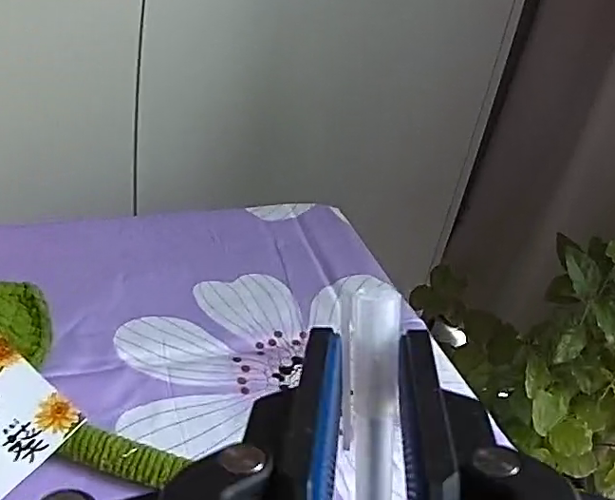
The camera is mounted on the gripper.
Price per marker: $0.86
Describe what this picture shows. A gripper with dark jaws holds a clear, tube-like item above a table with a purple floral cloth, with a green knitted item and a printed card at the left and leafy plants at the right.
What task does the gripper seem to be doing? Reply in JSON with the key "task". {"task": "holding a translucent, pen-like object over a table"}
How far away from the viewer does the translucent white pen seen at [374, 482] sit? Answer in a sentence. In this image, the depth of the translucent white pen seen at [374, 482] is roughly 12.4 cm.
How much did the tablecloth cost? The photo can't tell.
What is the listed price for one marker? One marker is listed at $0.86.
